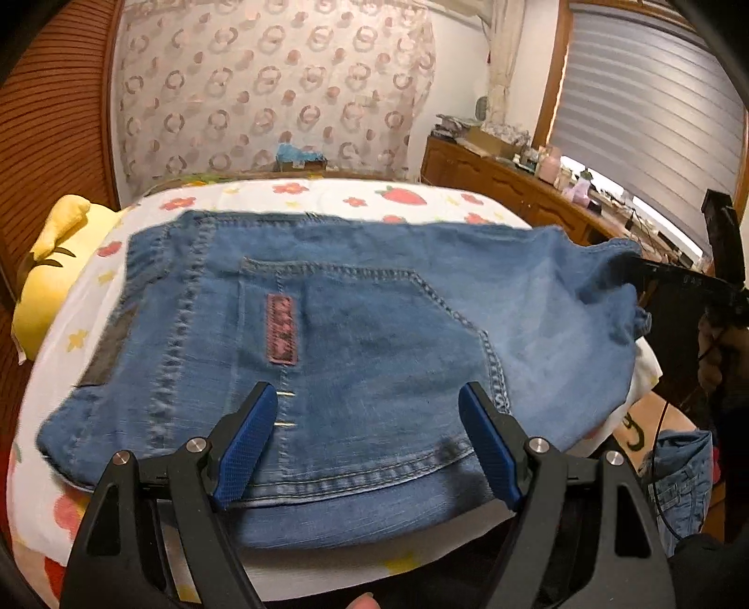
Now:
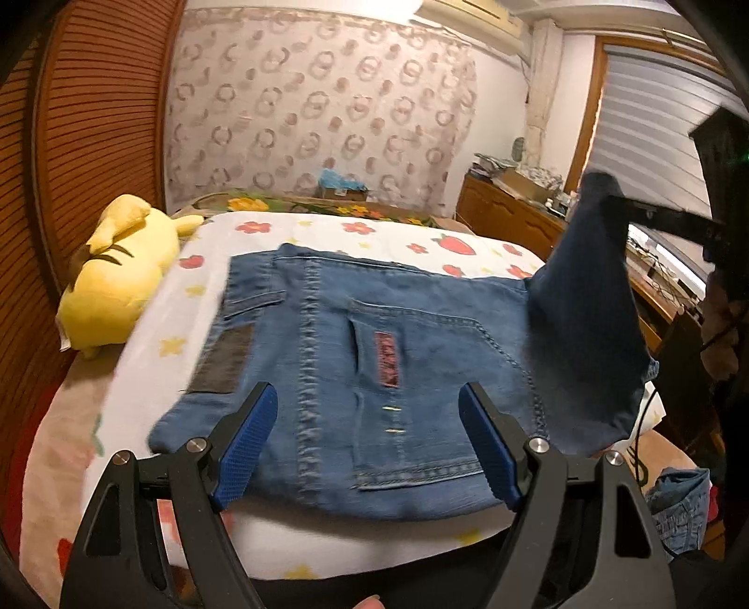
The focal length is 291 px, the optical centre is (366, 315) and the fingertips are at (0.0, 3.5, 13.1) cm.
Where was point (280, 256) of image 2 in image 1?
[177, 224]
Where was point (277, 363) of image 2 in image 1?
[148, 345]
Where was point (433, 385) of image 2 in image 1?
[343, 358]
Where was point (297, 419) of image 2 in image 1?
[149, 412]
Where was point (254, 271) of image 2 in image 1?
[149, 245]
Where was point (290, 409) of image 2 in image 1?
[145, 399]
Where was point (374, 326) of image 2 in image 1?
[270, 288]
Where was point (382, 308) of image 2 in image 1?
[282, 266]
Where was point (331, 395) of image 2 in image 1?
[199, 380]
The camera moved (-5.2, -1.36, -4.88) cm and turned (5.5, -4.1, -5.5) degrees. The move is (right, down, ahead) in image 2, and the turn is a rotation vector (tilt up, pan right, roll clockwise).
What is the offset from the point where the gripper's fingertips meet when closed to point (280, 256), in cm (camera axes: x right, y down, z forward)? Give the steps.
Same point in image 1: (177, 224)
Lens distortion: too large to triangulate
Depth ≈ 25.4 cm
Right of the camera ≈ -7.9 cm
Down from the camera ≈ -5.4 cm
From the fingertips = (right, down, depth) - fingertips = (-7.9, -5.4, 25.4) - (0.0, 3.5, 13.1) = (-7.9, -8.9, 12.3) cm
Between the fingers? no
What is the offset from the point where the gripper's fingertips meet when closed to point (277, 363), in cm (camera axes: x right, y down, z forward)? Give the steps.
Same point in image 1: (148, 345)
Lens distortion: too large to triangulate
Depth ≈ 18.0 cm
Right of the camera ≈ -5.7 cm
Down from the camera ≈ 3.1 cm
From the fingertips = (right, down, depth) - fingertips = (-5.7, 3.1, 18.0) - (0.0, 3.5, 13.1) = (-5.7, -0.4, 4.9) cm
Between the fingers? no
